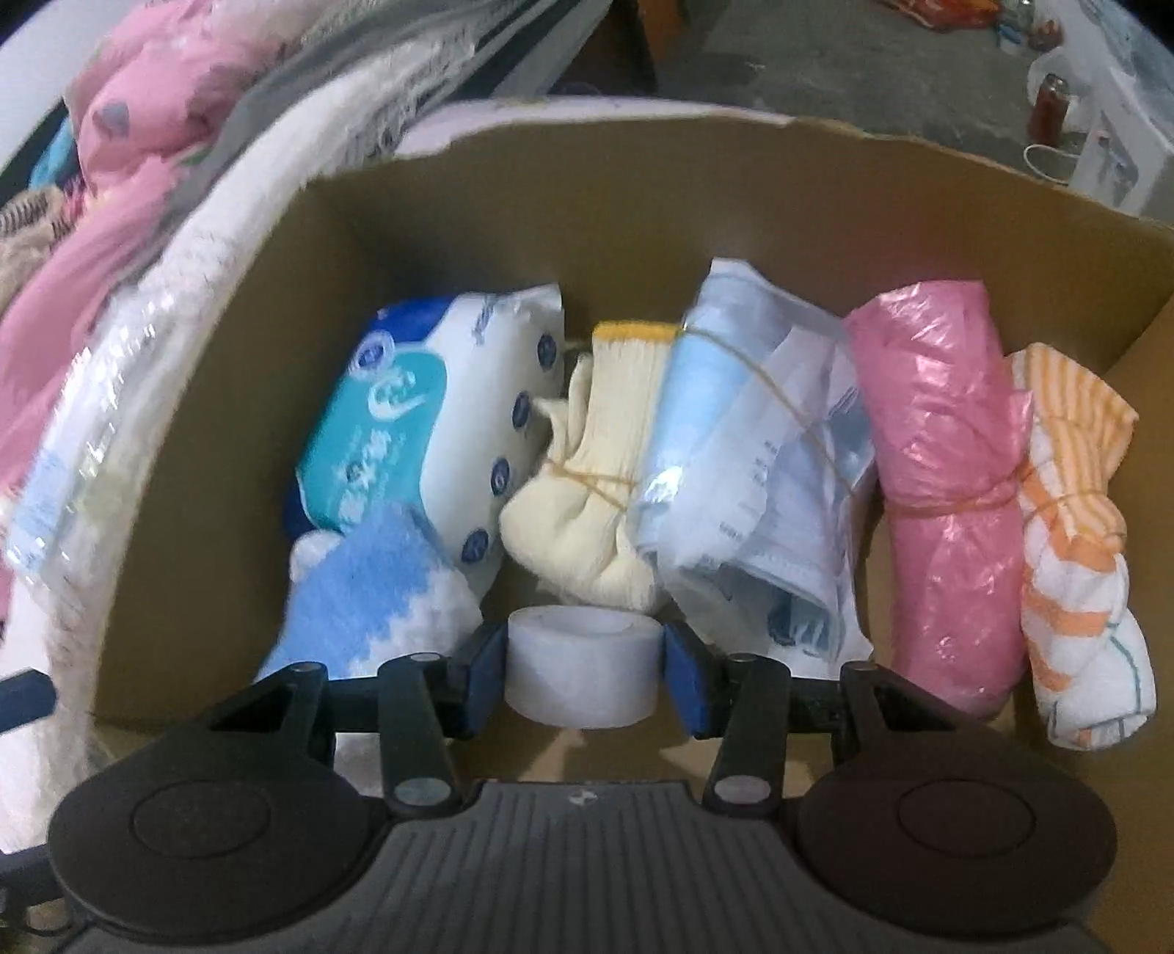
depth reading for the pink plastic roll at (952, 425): 11.4cm
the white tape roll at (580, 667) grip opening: 3.5cm
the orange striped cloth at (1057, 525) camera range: 10.5cm
